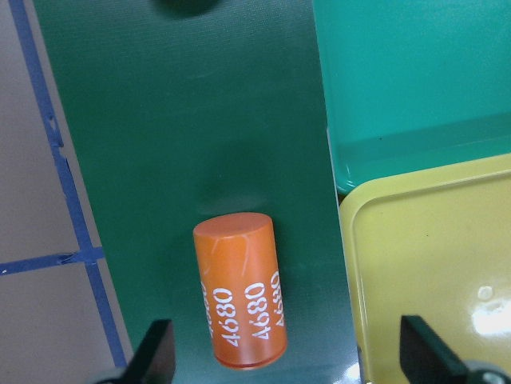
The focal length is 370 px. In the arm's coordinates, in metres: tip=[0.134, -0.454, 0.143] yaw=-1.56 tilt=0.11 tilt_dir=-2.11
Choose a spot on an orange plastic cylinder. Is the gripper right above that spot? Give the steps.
Orange plastic cylinder: pixel (235, 243)
Where the gripper would land: (271, 285)
Gap right in the image ≈ -0.020 m
Gap up in the image ≈ 0.026 m
Image right, in the arm's axes = (cos(yaw), sin(yaw)) = (cos(-1.56), sin(-1.56)) = (0.011, -1.000)
Image up, in the arm's axes = (-sin(yaw), cos(yaw)) = (1.000, 0.011)
Move = gap right × image right + gap up × image up = -0.020 × (0.011, -1.000) + 0.026 × (1.000, 0.011) = (0.026, 0.020) m
Target = tip + move = (0.134, -0.454) + (0.026, 0.020) = (0.160, -0.434) m
Distance to move = √(0.026² + 0.020²) = 0.033 m
Lined up (within 0.02 m)? 0.033 ≥ 0.02, so no
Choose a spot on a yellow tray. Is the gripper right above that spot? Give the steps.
Yellow tray: pixel (426, 234)
Where the gripper would land: (271, 285)
Gap right in the image ≈ 0.147 m
Gap up in the image ≈ -0.008 m, after correcting for the viewing angle (in raw pixels, the point is above the landing spot)
Image right, in the arm's axes = (cos(yaw), sin(yaw)) = (cos(-1.56), sin(-1.56)) = (0.011, -1.000)
Image up, in the arm's axes = (-sin(yaw), cos(yaw)) = (1.000, 0.011)
Move = gap right × image right + gap up × image up = 0.147 × (0.011, -1.000) + (-0.008) × (1.000, 0.011) = (-0.006, -0.147) m
Target = tip + move = (0.134, -0.454) + (-0.006, -0.147) = (0.128, -0.601) m
Distance to move = √((-0.006)² + (-0.147)²) = 0.147 m
Lined up (within 0.02 m)? 0.147 ≥ 0.02, so no
